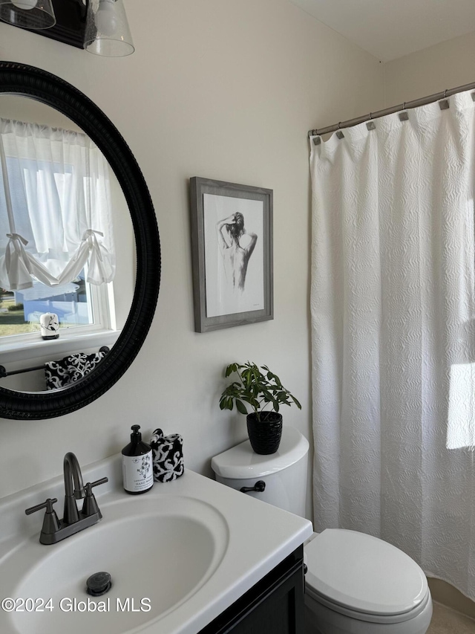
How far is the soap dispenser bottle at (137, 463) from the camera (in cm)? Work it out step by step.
Edge pixels: (135, 424), (139, 494)
Real size: about 18.7 cm
Size in the image = sqrt((139 - 135)^2 + (494 - 424)^2) = 70 px
Focal length: about 460 px
Distance = focal length * real size / size in the image = 460 * 18.7 / 70 = 122.9 cm
